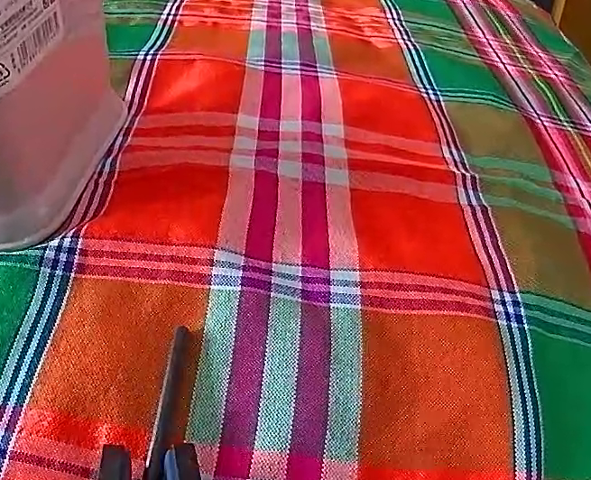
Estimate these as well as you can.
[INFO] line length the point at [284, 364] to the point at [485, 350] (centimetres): 6.0
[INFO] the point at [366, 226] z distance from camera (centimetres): 18.2
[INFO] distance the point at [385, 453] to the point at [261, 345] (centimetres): 4.3
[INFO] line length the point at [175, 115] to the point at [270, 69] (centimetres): 6.1
